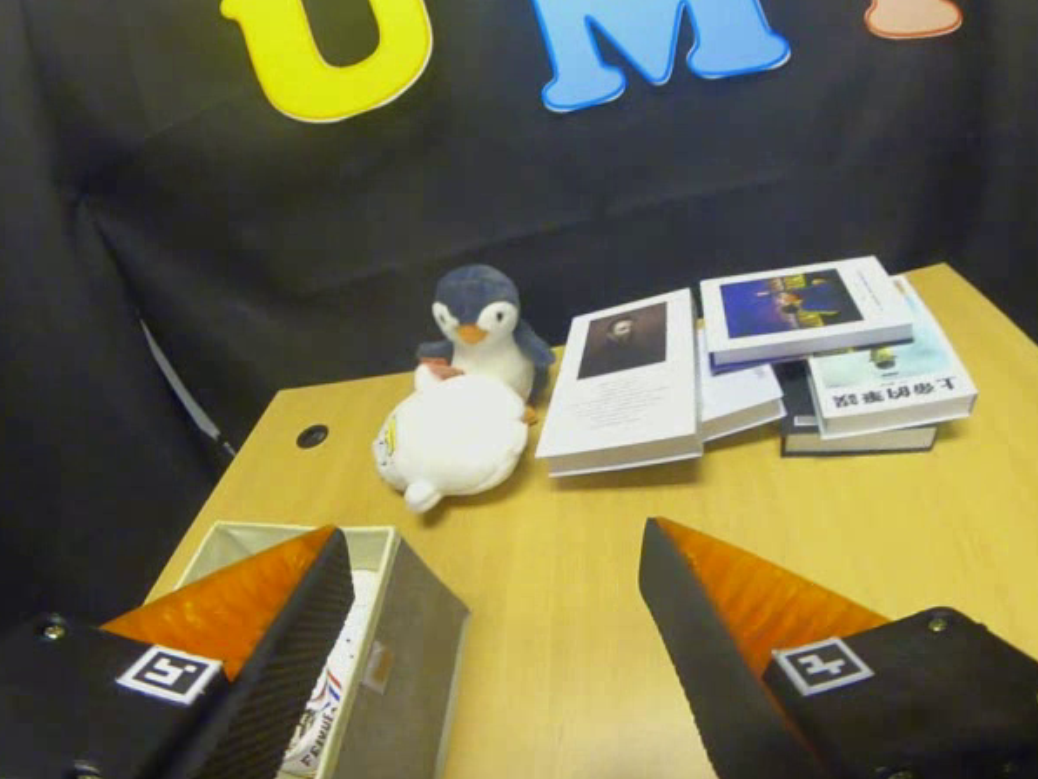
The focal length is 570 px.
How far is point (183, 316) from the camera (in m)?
1.03
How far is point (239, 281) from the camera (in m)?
0.97
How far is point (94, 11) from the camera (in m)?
0.70
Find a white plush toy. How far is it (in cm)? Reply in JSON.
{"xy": [451, 436], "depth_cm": 59.7}
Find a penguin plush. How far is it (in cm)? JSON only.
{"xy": [490, 345], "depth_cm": 68.7}
